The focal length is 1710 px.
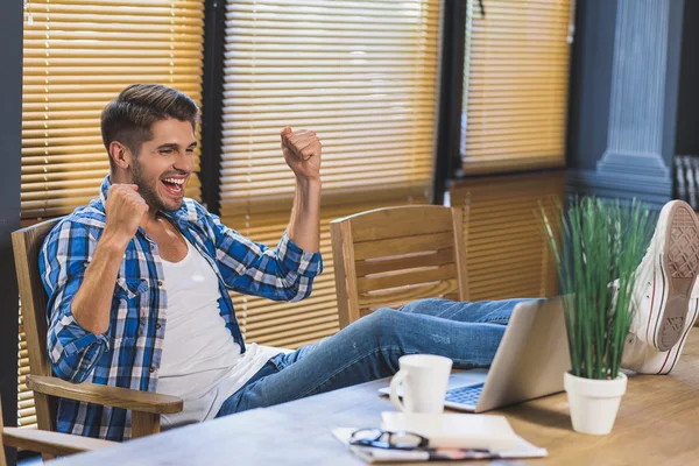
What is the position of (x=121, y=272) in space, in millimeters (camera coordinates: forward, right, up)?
(3848, -512, -88)

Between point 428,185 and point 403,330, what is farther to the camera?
point 428,185

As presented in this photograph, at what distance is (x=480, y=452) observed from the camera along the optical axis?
2412 mm

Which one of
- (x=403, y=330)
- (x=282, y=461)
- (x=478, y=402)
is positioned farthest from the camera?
(x=403, y=330)

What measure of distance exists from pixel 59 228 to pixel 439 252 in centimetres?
134

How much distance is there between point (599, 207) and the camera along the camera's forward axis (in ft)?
8.53

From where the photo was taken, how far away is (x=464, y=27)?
22.4ft

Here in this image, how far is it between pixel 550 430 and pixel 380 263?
1851 mm

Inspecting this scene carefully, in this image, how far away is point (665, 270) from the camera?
10.1ft

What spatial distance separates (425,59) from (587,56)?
137 centimetres

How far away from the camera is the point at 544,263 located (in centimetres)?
783

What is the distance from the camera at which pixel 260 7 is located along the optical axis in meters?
5.54

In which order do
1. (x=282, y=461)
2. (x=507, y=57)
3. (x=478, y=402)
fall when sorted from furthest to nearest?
1. (x=507, y=57)
2. (x=478, y=402)
3. (x=282, y=461)

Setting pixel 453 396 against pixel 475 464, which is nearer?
pixel 475 464

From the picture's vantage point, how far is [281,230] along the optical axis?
5.85 metres

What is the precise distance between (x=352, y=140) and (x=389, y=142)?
0.32 meters

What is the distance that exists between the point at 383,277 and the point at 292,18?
58.9 inches

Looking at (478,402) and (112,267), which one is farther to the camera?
(112,267)

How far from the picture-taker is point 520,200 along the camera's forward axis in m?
7.55

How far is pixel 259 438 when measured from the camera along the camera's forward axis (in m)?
2.47

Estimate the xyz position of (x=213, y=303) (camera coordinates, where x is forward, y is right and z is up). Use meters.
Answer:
(4.15, -0.33, -0.17)

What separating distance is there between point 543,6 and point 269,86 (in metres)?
2.17

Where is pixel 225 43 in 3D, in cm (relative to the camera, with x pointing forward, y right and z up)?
(538, -39, 60)
